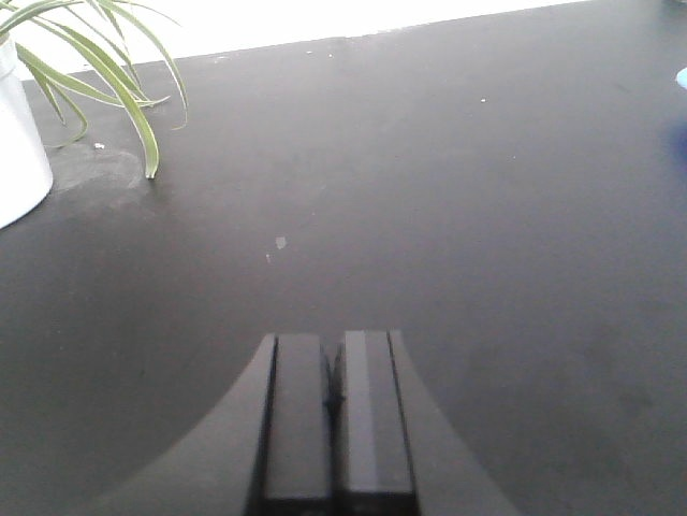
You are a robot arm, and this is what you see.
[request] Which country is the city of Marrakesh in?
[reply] Marrakesh is in Morocco.
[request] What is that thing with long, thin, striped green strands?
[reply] It's a leafy plant with long, arching leaves, much like a spider plant.
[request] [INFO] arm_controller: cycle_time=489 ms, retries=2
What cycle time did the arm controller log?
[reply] The arm controller logged a cycle time of 489 ms.
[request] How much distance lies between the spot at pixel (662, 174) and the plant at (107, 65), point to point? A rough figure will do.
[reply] 49 cm
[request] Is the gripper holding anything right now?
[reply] No, nothing
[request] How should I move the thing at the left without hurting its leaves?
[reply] Lift it by the white container from below and keep the jaws clear of the drooping leaves.
